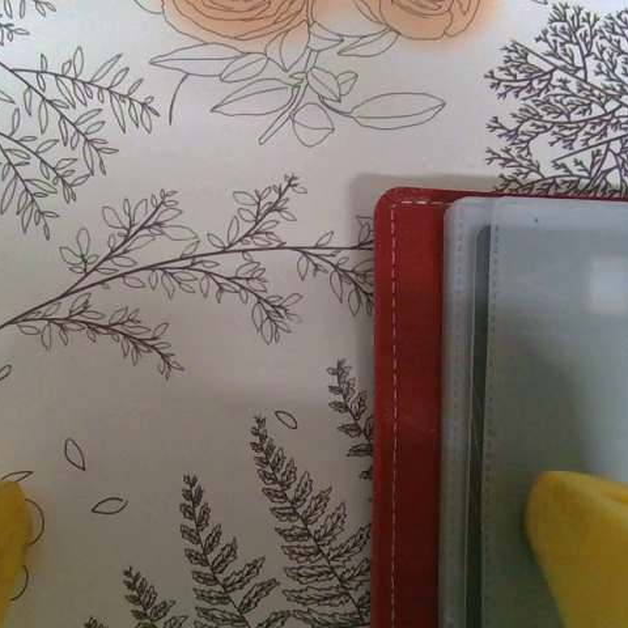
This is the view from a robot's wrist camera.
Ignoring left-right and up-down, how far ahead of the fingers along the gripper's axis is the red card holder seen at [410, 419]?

roughly 1.0 cm

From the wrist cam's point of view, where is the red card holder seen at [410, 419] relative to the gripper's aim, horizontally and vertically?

2.5 cm to the right, 1.1 cm up

